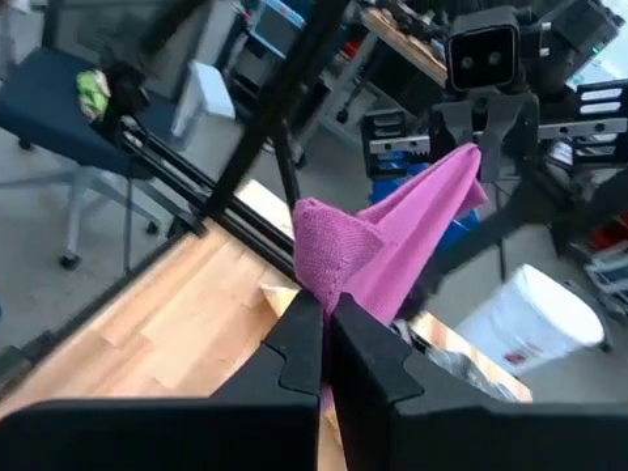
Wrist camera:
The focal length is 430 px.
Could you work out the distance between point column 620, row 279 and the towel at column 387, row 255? 417 cm
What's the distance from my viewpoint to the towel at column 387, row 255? 13 cm
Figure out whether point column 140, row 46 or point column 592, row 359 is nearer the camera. point column 140, row 46
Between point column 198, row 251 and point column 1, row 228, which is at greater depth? point column 1, row 228
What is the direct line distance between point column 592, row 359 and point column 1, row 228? 370 cm
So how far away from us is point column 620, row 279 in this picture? 352 cm
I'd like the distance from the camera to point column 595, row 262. 370 cm
